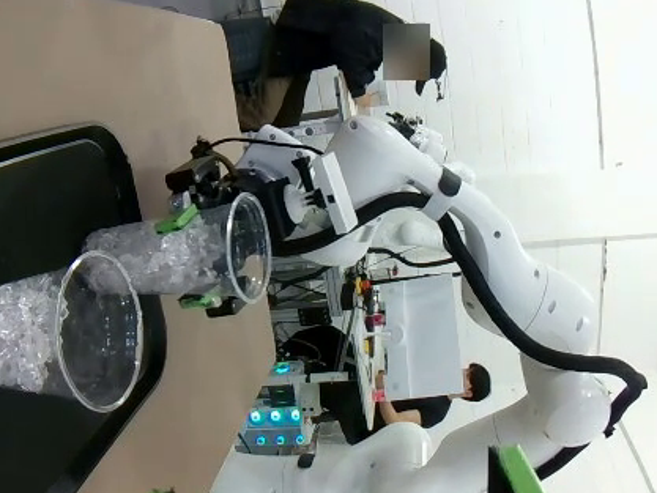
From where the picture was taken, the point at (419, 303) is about 279 cm away.
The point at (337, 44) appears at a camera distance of 226 cm.
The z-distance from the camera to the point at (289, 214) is 57 cm.
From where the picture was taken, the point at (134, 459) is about 51 cm away.
